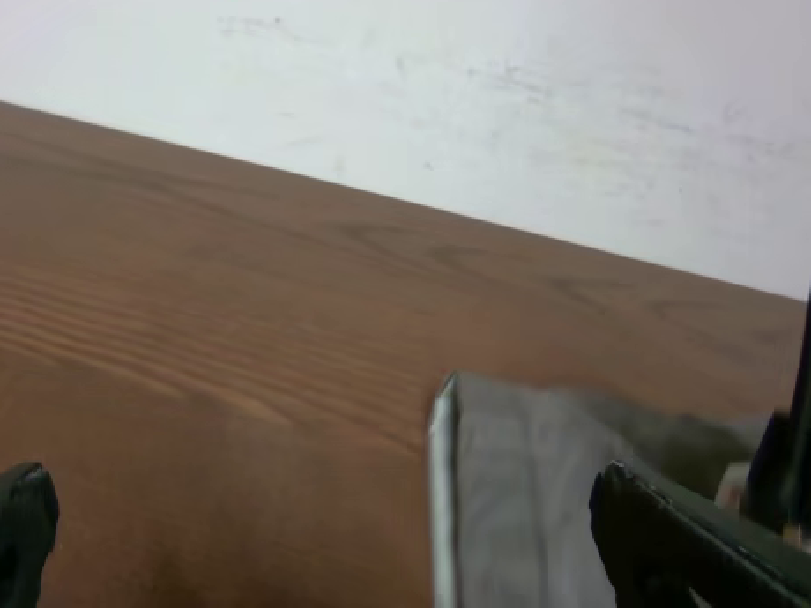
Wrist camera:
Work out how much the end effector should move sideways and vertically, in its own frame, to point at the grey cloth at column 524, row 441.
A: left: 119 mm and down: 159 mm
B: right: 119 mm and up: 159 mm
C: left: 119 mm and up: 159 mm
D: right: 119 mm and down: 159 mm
D
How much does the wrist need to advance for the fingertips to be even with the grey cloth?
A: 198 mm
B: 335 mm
A
